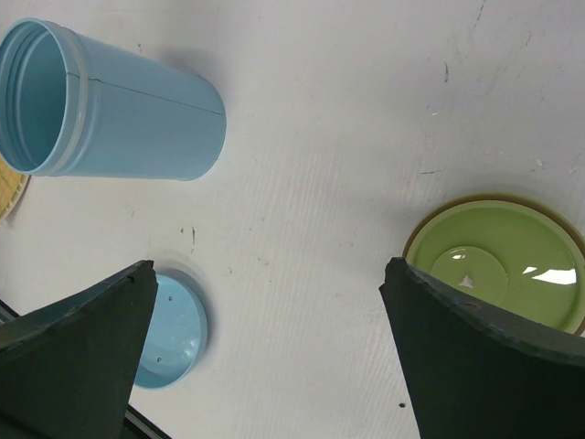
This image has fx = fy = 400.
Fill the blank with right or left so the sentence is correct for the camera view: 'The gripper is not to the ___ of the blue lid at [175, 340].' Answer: left
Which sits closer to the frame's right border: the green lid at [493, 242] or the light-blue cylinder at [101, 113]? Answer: the green lid
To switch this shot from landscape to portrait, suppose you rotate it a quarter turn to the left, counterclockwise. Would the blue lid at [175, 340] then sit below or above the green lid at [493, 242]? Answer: below
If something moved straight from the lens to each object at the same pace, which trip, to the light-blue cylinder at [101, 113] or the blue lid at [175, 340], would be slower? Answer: the blue lid
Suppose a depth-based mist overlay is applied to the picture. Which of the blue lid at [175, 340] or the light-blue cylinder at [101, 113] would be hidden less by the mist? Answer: the light-blue cylinder
